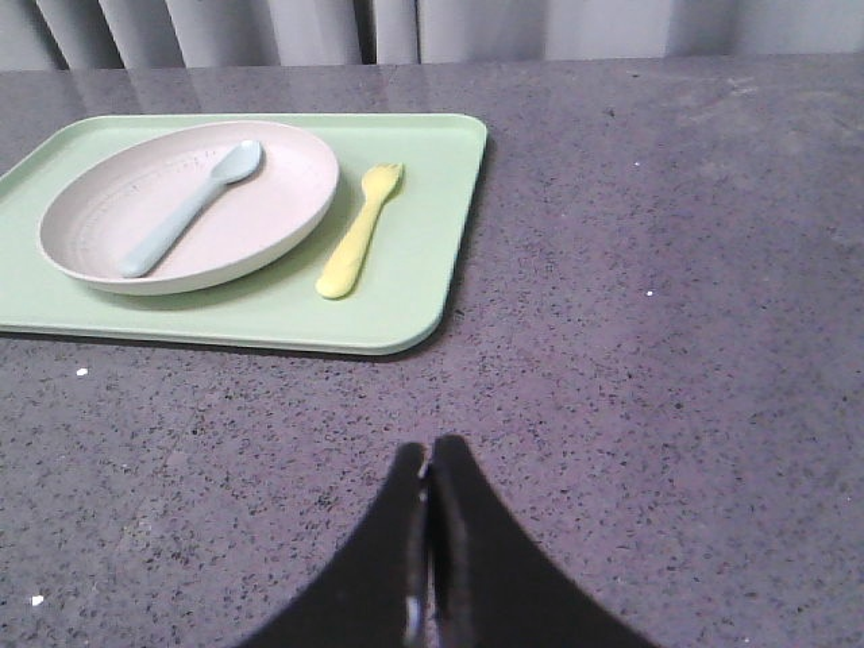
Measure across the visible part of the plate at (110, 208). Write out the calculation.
True size ~ 19.2 cm
Edge pixels: (43, 254), (338, 165)
Apparent size = sqrt((338 - 43)**2 + (254 - 165)**2) = 308 px
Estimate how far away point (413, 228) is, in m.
0.438
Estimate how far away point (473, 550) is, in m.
0.078
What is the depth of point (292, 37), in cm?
67.9
